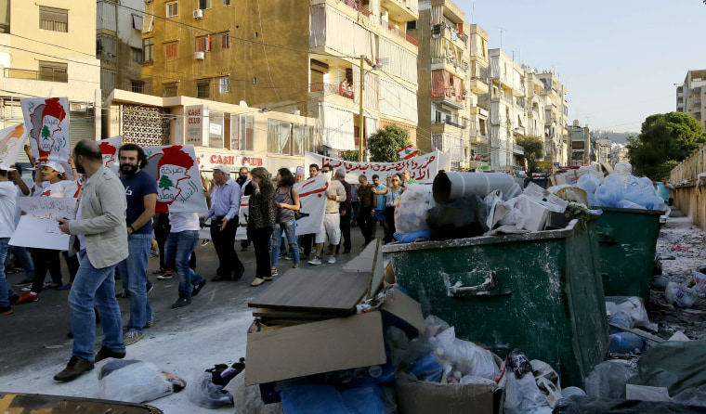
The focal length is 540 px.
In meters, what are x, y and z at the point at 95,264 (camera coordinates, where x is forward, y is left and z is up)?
(3.95, 1.90, -0.42)

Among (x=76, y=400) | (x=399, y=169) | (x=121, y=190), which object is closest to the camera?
(x=76, y=400)

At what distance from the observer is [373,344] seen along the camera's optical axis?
2605 mm

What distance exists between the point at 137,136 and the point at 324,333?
954 inches

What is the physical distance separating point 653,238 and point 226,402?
4646 mm

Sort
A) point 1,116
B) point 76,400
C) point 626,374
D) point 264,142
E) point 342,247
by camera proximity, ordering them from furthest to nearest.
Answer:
1. point 264,142
2. point 1,116
3. point 342,247
4. point 626,374
5. point 76,400

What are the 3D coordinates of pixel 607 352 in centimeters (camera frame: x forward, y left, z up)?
(400, -190, -109)

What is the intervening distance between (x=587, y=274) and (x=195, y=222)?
14.7 feet

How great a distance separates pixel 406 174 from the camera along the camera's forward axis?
42.0 feet

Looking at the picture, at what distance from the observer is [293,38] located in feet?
95.9

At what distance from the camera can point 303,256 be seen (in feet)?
35.8

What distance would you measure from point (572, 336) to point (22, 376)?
396cm

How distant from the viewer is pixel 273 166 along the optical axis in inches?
1102

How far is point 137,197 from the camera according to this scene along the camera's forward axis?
485cm

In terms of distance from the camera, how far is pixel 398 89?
114ft

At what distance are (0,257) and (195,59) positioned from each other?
2827 centimetres

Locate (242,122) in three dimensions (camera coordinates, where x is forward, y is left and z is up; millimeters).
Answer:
(26672, 5480, 4185)

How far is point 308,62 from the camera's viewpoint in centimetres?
2867

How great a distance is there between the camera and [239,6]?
30.9m

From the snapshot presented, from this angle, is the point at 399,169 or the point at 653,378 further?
the point at 399,169

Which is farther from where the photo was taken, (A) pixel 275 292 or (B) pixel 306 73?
(B) pixel 306 73

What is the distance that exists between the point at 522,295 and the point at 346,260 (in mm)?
7097

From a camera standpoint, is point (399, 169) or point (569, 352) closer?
point (569, 352)
